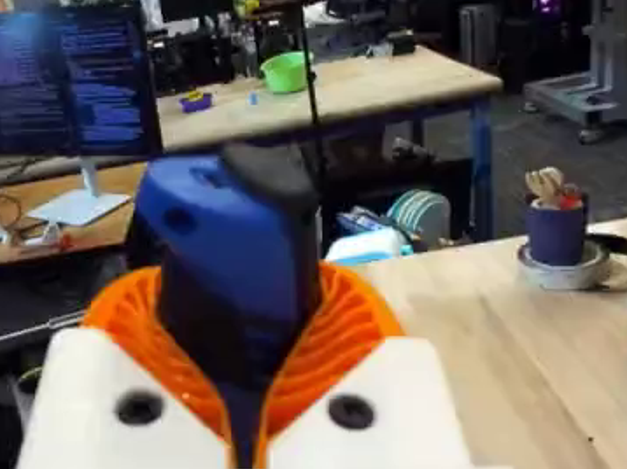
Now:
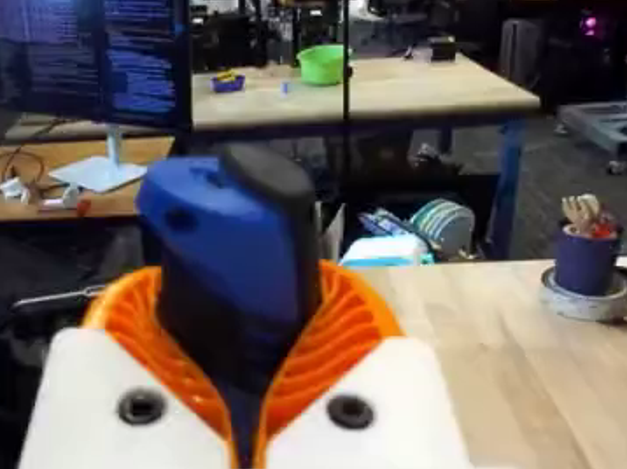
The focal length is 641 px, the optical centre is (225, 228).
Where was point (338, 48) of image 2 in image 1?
[299, 54]
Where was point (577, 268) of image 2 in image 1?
[549, 241]
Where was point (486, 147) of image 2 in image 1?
[458, 133]
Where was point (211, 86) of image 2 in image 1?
[180, 107]
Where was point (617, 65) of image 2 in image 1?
[575, 38]
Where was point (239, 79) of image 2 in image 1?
[206, 97]
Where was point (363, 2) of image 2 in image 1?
[321, 7]
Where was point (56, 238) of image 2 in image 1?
[42, 277]
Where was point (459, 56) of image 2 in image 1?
[419, 48]
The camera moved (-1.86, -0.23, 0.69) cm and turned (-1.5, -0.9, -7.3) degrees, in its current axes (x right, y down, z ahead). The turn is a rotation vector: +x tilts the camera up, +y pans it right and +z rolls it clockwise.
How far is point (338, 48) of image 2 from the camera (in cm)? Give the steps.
Match in image 1: (299, 54)
Lens distortion: small
With the camera's turn undone = (299, 54) rotated by (1.5, 0.9, 7.3) degrees = (333, 47)
Shift in x = 333 - 338 = -5 px, too small to triangulate
Estimated depth: about 266.9 cm
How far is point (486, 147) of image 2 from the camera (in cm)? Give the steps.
Match in image 1: (458, 133)
Lens distortion: small
With the camera's turn undone = (458, 133) rotated by (1.5, 0.9, 7.3) degrees = (482, 147)
Shift in x = 482 - 486 = -4 px, too small to triangulate
Estimated depth: about 350.1 cm
